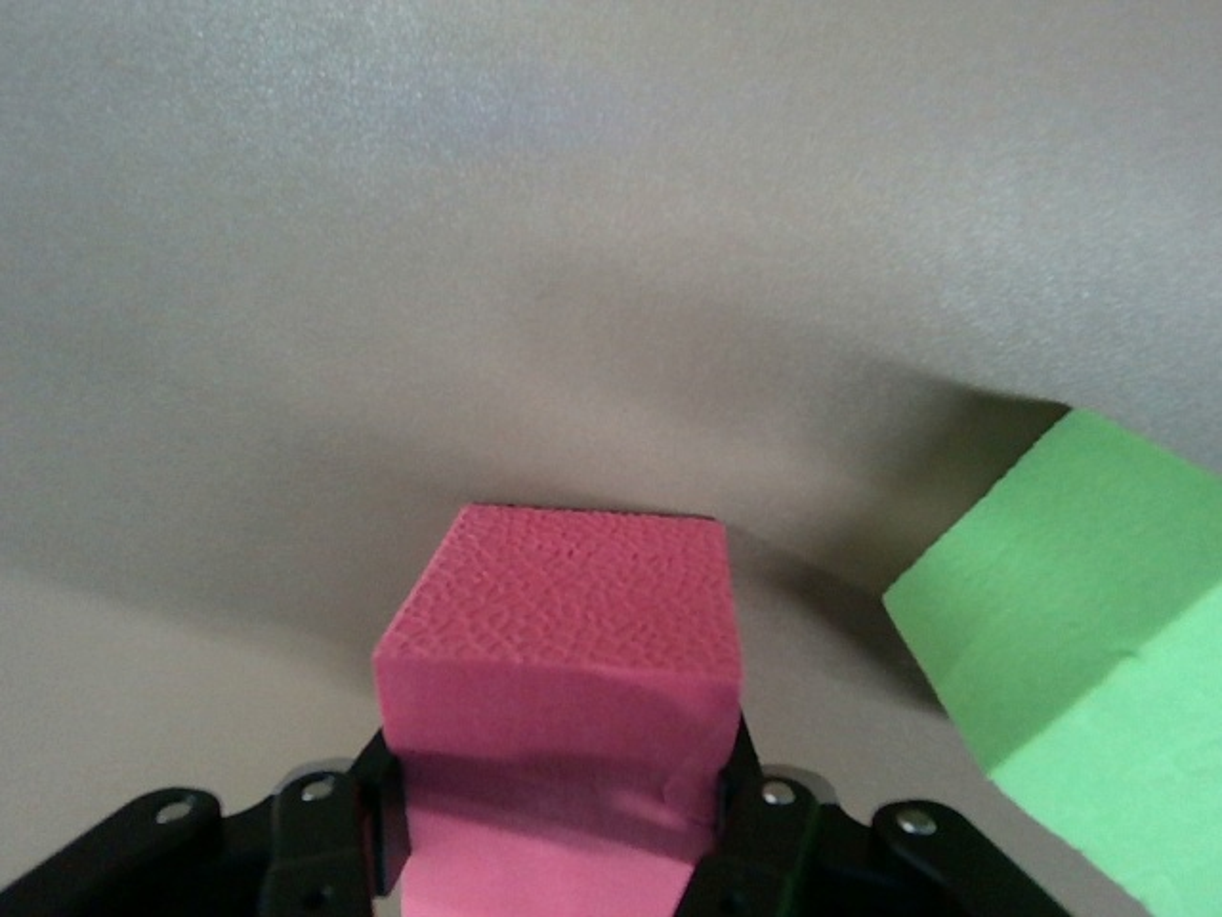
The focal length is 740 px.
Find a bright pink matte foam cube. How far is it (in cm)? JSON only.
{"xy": [558, 667], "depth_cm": 12.0}
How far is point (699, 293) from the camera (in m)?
0.155
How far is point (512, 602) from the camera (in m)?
0.136
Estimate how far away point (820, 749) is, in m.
0.191
